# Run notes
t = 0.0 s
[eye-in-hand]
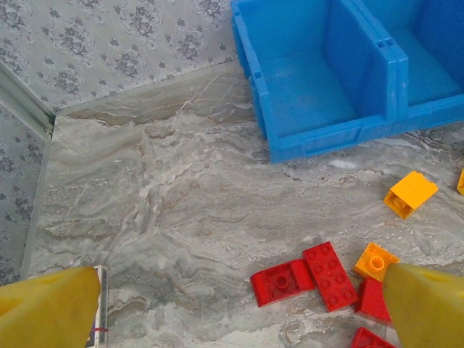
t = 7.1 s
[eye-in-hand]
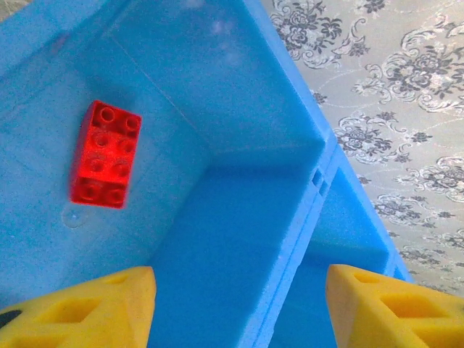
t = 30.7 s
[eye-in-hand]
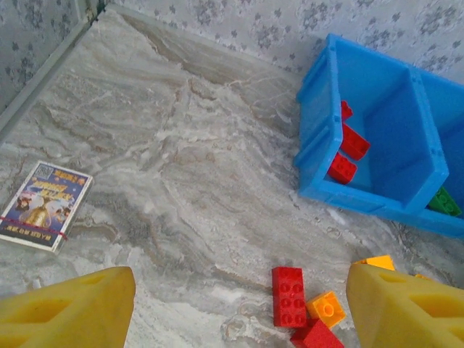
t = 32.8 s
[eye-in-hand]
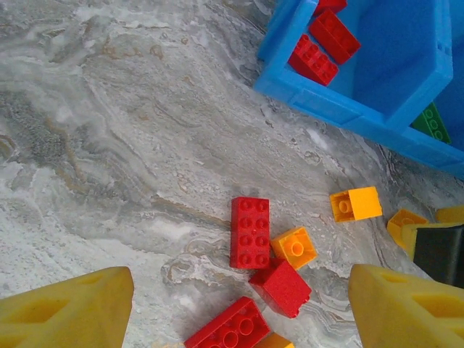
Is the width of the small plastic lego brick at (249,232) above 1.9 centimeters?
yes

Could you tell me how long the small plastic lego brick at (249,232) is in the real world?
6 centimeters

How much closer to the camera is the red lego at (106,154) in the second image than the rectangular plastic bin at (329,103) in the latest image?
11 centimeters

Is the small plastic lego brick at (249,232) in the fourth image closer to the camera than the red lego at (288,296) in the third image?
yes

